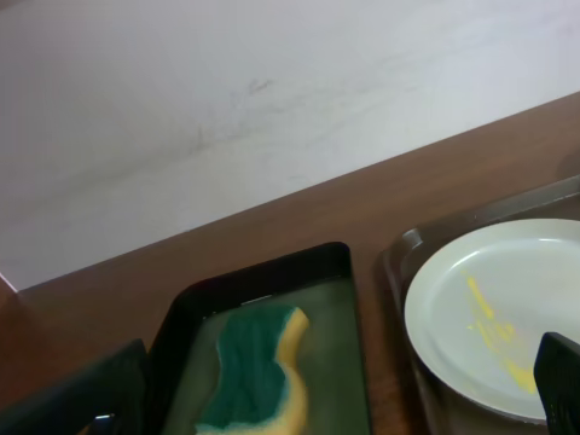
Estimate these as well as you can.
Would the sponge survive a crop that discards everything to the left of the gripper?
No.
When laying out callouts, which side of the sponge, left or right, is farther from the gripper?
Left.
